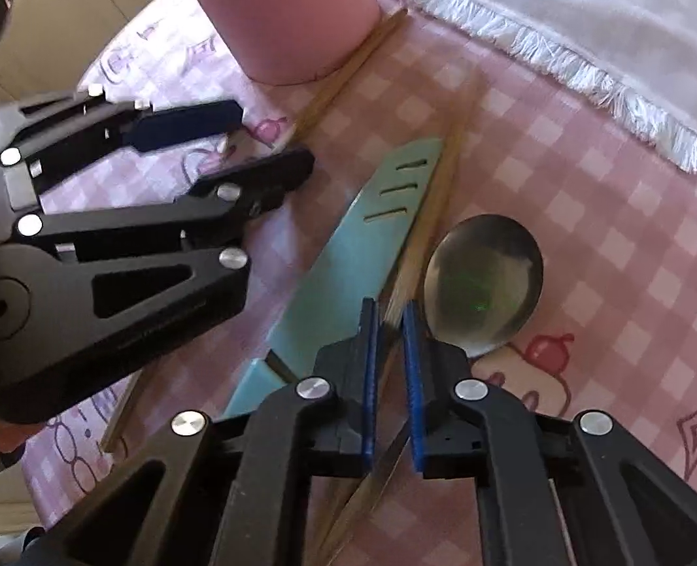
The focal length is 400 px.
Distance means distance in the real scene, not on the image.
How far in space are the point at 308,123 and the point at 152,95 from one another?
0.11 m

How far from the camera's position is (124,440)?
0.505 feet

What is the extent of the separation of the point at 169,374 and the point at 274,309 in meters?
0.06

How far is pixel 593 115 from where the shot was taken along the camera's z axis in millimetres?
130

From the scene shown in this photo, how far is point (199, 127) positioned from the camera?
0.519ft

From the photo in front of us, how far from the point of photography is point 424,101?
0.497 feet

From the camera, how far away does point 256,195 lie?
13.2 centimetres

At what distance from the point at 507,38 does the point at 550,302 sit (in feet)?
0.38

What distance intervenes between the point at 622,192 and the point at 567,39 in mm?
78

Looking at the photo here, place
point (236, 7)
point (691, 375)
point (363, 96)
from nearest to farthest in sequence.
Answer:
1. point (691, 375)
2. point (236, 7)
3. point (363, 96)

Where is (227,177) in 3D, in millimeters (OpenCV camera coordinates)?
(-40, -33, 124)

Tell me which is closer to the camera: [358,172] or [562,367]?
[562,367]

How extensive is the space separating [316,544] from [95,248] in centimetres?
11.9

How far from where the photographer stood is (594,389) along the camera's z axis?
11.3 cm

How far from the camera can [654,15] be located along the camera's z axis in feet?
0.41

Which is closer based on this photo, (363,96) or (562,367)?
(562,367)

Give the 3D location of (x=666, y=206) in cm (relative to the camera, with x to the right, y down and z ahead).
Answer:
(12.0, -2.4, 11.6)

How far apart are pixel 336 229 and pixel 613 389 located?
115 mm

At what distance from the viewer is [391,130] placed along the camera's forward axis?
6.00 inches

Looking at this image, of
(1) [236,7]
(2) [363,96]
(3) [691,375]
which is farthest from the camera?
(2) [363,96]

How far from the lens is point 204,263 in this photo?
9.9cm

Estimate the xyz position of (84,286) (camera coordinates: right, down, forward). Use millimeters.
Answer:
(-62, 4, 80)
